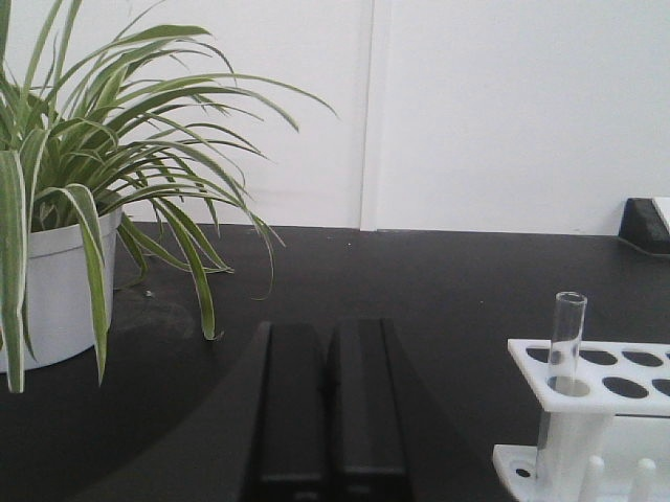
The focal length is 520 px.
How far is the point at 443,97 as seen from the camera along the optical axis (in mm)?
817

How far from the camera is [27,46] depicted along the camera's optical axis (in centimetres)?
78.5

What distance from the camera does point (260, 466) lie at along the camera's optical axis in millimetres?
75

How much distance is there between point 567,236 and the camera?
87.4 cm

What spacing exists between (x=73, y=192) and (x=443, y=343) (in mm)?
363

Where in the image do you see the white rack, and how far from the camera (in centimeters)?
[602,392], 29.4 centimeters

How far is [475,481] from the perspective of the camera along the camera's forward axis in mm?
67

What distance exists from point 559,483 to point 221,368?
0.913ft

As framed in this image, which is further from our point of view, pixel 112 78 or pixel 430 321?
pixel 430 321

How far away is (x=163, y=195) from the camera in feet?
1.59

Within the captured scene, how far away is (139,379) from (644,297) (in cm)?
59.3

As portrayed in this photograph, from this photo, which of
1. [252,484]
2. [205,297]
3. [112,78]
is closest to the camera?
[252,484]

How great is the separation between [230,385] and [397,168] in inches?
30.77

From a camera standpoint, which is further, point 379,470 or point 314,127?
point 314,127

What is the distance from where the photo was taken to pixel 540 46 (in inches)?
31.40

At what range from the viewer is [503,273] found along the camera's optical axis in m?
0.71

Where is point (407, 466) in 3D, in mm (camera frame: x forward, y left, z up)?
(72, -12, -33)

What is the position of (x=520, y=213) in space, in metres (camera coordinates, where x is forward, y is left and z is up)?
(0.879, -0.333, 0.026)

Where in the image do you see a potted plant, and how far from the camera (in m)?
(63, 209), 0.429 m
